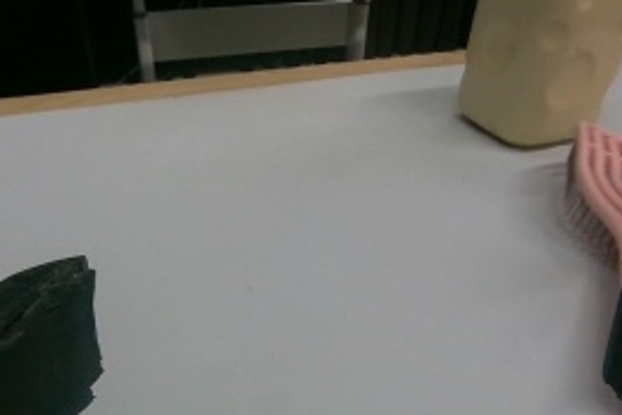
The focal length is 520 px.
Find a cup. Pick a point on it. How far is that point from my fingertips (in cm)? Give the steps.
Where the fingertips would meet: at (346, 294), depth ≈ 11.4 cm
Cup: at (549, 51), depth ≈ 32.2 cm
Forward = object depth - fingertip depth = 32.2 - 11.4 = 20.8 cm
Right of the fingertips ≈ 14.5 cm
Down from the fingertips ≈ -13.9 cm
Distance = √(forward² + right² + down²) = √(20.8² + 14.5² + (-13.9)²) = 28.9 cm
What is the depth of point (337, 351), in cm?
21.1
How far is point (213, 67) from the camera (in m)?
1.907
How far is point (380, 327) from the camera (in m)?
0.222
